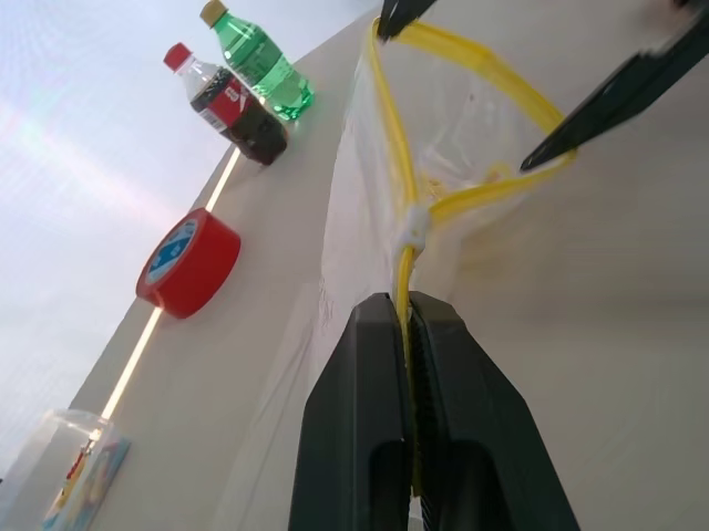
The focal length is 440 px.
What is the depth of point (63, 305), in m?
0.645
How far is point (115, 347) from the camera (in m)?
0.517
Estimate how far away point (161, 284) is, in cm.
40.8
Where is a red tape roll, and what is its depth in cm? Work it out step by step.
Position in the image: (195, 257)
Edges: (159, 306), (221, 222)
Span in the image = √((221 − 159)² + (306 − 222)²) = 104 px
True span ≈ 10.2 cm
Distance = focal length × true span / span in the image = 440 × 10.2 / 104 = 43.2 cm
